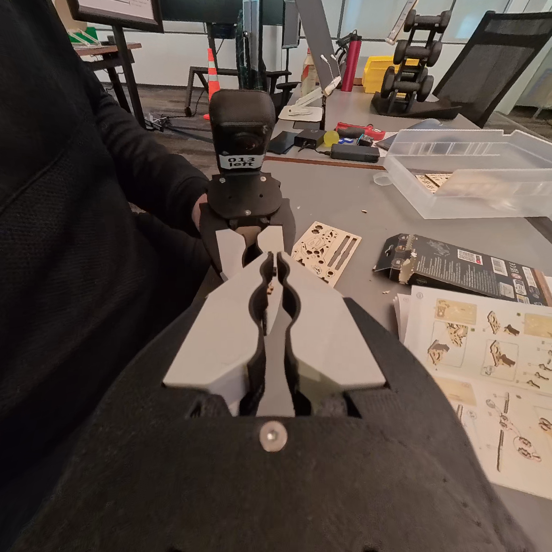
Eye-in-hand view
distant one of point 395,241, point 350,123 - Point 350,123
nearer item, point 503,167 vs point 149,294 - Point 149,294
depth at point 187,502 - 0.041 m
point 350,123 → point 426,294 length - 0.890 m
